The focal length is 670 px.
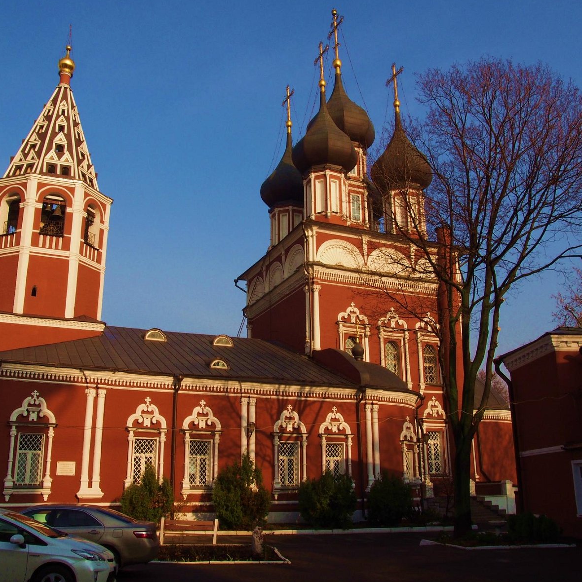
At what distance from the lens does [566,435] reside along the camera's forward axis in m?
16.9

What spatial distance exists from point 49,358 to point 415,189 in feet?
38.1

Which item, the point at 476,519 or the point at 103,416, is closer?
the point at 103,416

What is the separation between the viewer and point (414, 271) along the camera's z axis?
667 inches

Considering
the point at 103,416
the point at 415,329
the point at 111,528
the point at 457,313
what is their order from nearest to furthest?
the point at 111,528, the point at 457,313, the point at 103,416, the point at 415,329

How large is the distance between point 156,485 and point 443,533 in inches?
312

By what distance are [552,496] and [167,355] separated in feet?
41.4

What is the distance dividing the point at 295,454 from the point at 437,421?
24.3 ft

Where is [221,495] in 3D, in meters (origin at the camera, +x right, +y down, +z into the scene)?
(-1.99, 5.86, 19.11)

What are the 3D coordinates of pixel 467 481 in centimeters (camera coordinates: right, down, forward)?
(407, 438, 1535)

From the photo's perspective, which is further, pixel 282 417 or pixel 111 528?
pixel 282 417

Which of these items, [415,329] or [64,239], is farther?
[415,329]

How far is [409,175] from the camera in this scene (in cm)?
1714

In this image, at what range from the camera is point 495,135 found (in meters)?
15.9

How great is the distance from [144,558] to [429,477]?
651 inches

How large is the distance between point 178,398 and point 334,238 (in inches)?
395

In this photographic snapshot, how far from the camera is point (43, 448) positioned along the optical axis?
18.7 metres

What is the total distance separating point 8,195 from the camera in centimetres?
2257

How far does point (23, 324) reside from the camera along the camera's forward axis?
820 inches

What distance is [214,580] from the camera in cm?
1037

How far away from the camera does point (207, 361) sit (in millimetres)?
22535

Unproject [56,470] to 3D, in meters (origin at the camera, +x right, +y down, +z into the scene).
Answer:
(-6.56, 5.03, 18.67)

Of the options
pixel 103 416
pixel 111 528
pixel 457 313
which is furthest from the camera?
pixel 103 416
